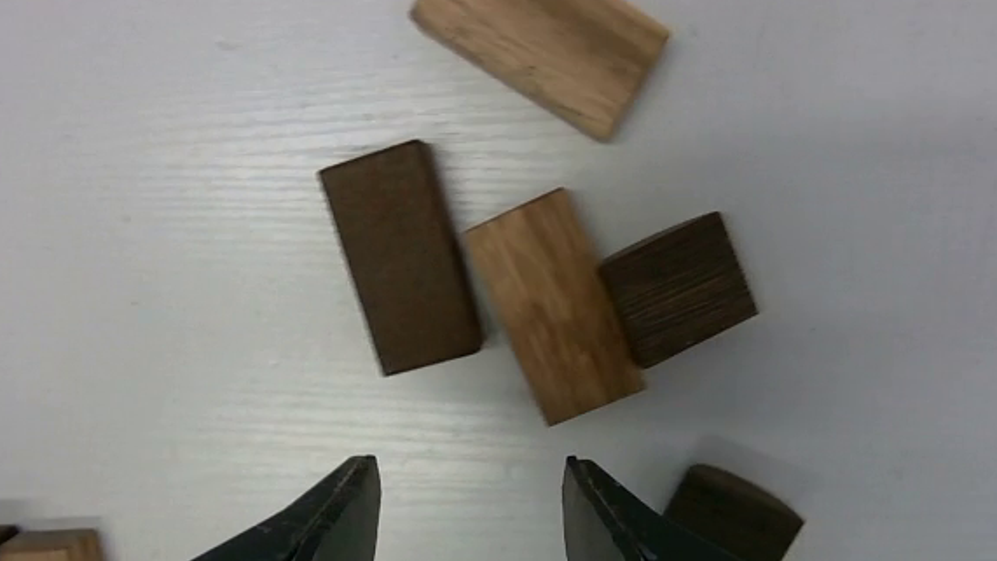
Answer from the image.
Q1. In the photo, does the tan block at column 550, row 304 sit to the right or to the left of the fingertips?
A1. Right

Q2. Is the gripper to the right of the dark block at column 400, row 259? Answer yes or no.
A2. Yes

Q3. Would going 15 cm forward leave the gripper's fingertips short of the dark block at column 400, row 259? Answer yes or no.
A3. No

